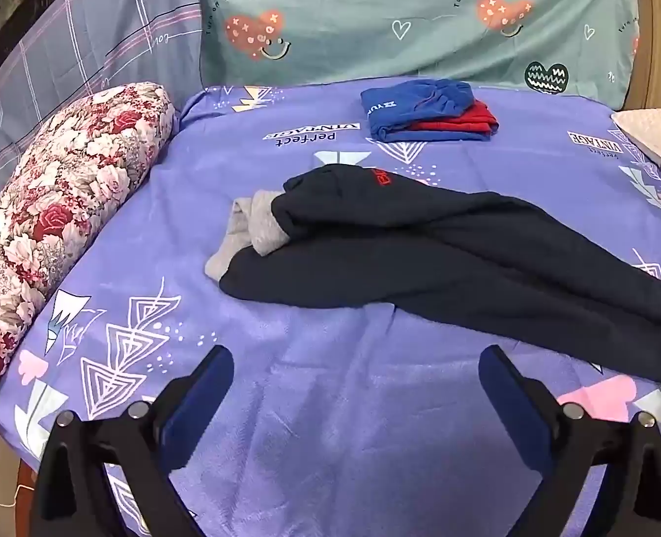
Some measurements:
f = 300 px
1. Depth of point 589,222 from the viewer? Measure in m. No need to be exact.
roughly 0.29 m
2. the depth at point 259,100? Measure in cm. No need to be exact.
roughly 62 cm
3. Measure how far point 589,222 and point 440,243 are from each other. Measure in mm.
roughly 234 mm
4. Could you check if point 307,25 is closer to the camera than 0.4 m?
no
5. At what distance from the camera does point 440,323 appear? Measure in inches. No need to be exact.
roughly 9 in
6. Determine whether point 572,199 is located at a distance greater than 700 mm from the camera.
no
